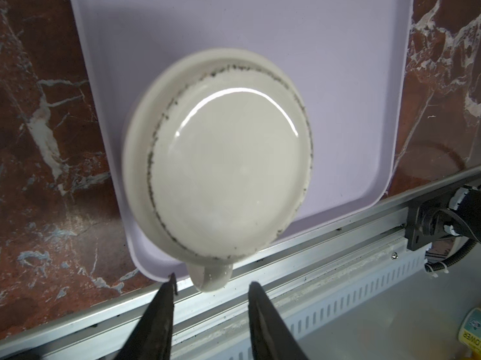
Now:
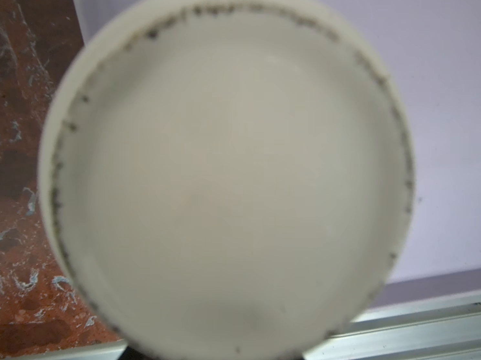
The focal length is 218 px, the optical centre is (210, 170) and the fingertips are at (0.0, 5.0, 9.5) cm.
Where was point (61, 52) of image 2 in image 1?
[38, 24]
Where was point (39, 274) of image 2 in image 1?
[1, 252]
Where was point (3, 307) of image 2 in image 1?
out of view
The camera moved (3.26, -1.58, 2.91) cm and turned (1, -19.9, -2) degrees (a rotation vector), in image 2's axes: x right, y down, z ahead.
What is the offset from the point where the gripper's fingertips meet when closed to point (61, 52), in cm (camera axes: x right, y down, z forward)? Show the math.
Same point in image 1: (38, 24)
Lens distortion: small
Corrected for the turn = (38, 24) rotated by (-1, 19.9, 2) degrees = (143, 50)
Disparity in x = 143 - 61 = 82 px
Pixels from centre = 143 - 210 = -67 px
Depth = (focal length * move right - pixels from centre * move ahead) / disparity = (218 * 3.26 - (-67) * 2.91) / 82 = (710.68 - (-194.97)) / 82 = 905.65 / 82 = 11.0 cm
Right of the camera: about -7.5 cm
Down from the camera: about -5.6 cm
Offset = (right, down, depth) - fingertips = (-7.5, -5.6, 11.0) - (0.0, 5.0, 9.5) = (-7.5, -10.6, 1.5) cm
Would closing now pinch that exact spot? no
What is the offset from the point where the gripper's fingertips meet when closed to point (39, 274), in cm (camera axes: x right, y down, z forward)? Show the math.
Same point in image 1: (1, 252)
Lens distortion: small
Corrected for the turn = (1, 252) rotated by (-1, 19.9, 2) degrees = (111, 234)
Disparity in x = 111 - 39 = 72 px
Pixels from centre = 111 - 210 = -99 px
Depth = (focal length * move right - pixels from centre * move ahead) / disparity = (218 * 3.26 - (-99) * 2.91) / 72 = (710.68 - (-288.09)) / 72 = 998.77 / 72 = 13.9 cm
Right of the camera: about -11.0 cm
Down from the camera: about 6.2 cm
Offset = (right, down, depth) - fingertips = (-11.0, 6.2, 13.9) - (0.0, 5.0, 9.5) = (-11.0, 1.2, 4.4) cm
Would closing now pinch that exact spot? no
